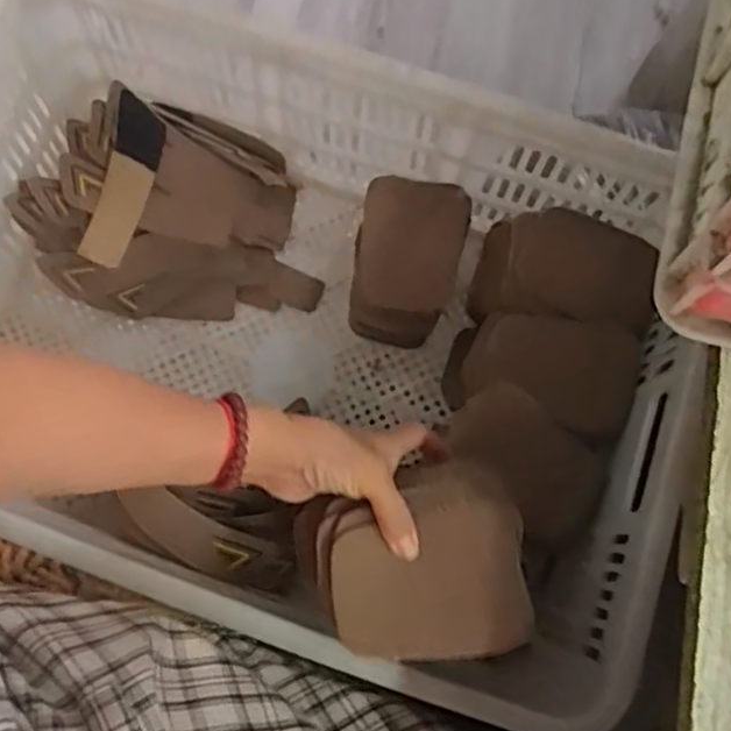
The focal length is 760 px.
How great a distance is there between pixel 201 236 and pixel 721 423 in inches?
19.08

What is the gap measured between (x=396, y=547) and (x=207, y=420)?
144 mm

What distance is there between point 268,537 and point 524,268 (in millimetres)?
317

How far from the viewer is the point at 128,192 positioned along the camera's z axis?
2.211 ft

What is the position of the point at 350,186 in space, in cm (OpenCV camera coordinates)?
(-1.6, -17.9, 77.3)

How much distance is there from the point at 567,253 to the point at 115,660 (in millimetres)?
485

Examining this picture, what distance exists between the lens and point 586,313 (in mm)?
643

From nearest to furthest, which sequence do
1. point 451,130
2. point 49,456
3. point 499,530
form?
point 49,456 < point 499,530 < point 451,130

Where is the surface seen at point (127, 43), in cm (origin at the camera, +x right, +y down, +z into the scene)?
(-21.2, -28.5, 68.0)

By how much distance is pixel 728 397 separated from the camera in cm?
38.2

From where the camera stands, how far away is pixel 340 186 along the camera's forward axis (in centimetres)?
77.5

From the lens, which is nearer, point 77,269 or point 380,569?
point 380,569

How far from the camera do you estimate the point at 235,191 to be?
0.714m

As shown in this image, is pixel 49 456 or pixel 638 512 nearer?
pixel 49 456

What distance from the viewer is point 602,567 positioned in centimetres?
57.9

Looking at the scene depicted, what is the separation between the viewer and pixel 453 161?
67.1cm

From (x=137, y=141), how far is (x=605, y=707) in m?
0.587

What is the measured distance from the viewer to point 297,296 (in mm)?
748

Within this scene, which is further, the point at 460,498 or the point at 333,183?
the point at 333,183

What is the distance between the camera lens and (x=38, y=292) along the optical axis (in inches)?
29.07

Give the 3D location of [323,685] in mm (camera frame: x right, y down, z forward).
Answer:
(-28, 212, 490)

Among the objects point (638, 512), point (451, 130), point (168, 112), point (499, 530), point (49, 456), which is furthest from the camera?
point (168, 112)

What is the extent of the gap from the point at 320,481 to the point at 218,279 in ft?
1.025
